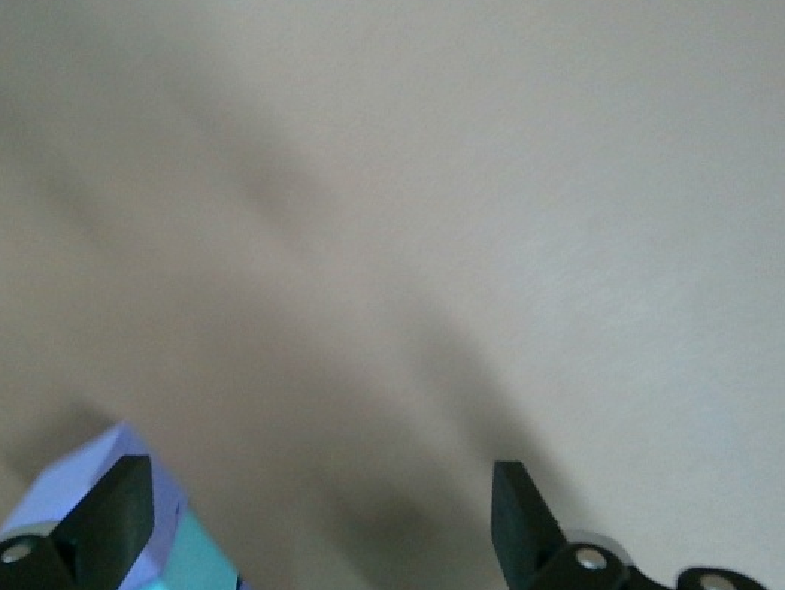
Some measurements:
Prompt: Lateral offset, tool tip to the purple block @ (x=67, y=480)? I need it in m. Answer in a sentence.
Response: Lining my fingers up with the purple block @ (x=67, y=480) takes a sideways move of 0.144 metres to the left.

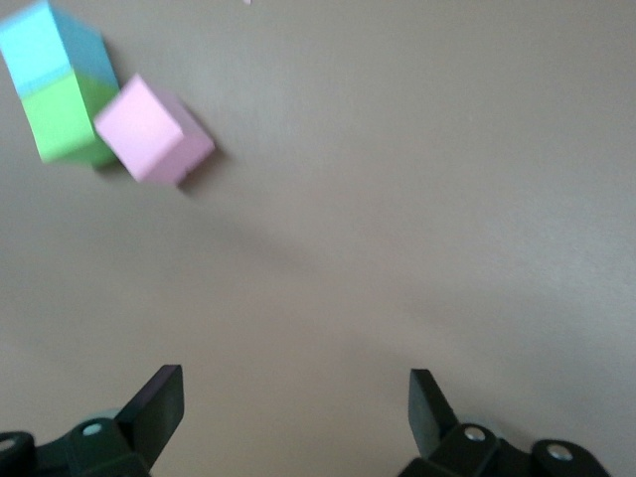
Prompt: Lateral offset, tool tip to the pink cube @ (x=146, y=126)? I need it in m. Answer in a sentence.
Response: Lining my fingers up with the pink cube @ (x=146, y=126) takes a sideways move of 0.138 metres to the left.

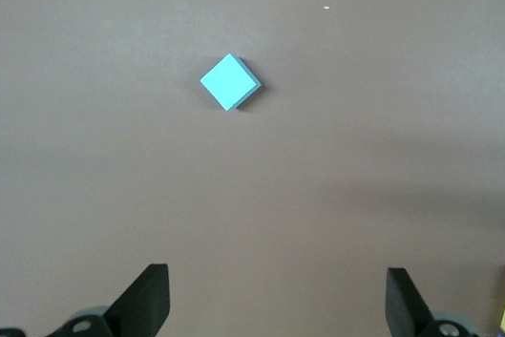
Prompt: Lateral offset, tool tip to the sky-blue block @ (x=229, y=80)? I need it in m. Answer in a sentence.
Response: Lining my fingers up with the sky-blue block @ (x=229, y=80) takes a sideways move of 0.095 metres to the left.

